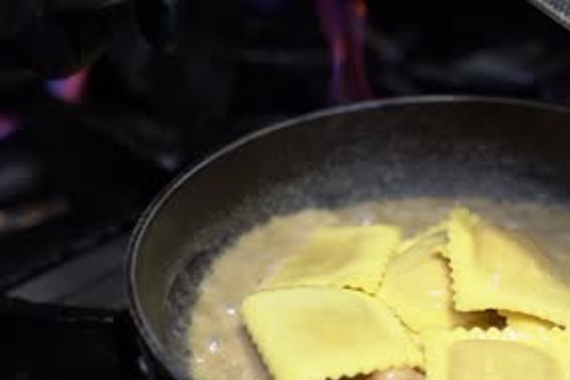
The yellow ravioli at pixel x=324, y=336 has a depth from the camera of 0.673 m.
